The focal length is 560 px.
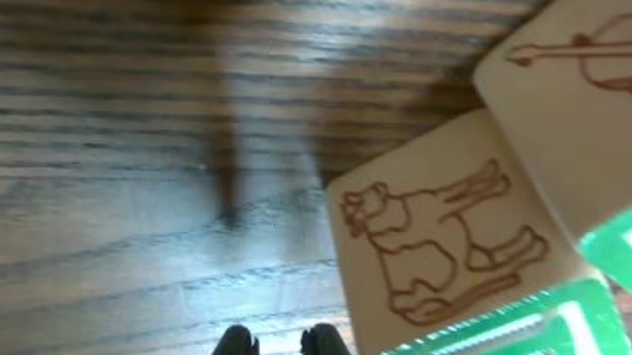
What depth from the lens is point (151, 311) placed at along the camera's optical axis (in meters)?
0.110

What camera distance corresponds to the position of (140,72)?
0.071m

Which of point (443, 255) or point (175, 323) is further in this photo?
point (175, 323)

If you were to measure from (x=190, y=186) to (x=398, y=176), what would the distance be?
32 millimetres

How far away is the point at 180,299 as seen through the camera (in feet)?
0.356

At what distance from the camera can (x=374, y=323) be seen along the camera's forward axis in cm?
7.2

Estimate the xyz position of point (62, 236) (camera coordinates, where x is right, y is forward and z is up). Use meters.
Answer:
(-0.043, 0.091, -0.010)

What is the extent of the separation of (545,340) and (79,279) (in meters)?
0.077

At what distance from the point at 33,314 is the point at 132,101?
5.8 centimetres

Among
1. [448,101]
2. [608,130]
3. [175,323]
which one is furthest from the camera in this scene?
[175,323]

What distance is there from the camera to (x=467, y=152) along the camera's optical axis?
0.080 metres

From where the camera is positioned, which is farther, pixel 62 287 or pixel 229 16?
pixel 62 287

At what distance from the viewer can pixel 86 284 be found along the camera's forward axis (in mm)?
101

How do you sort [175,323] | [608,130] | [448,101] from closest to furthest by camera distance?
[608,130], [448,101], [175,323]

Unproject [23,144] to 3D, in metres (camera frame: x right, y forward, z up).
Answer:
(-0.042, 0.076, 0.005)

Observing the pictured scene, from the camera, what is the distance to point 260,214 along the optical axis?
3.69 inches

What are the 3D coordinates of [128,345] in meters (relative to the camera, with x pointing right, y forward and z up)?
(-0.041, 0.118, -0.036)

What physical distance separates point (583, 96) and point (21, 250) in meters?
0.088

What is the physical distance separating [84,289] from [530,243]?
78 mm

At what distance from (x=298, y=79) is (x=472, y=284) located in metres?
0.034

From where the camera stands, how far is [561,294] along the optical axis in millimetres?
64

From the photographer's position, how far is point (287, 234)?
0.324 feet

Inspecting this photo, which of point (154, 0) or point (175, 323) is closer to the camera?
point (154, 0)
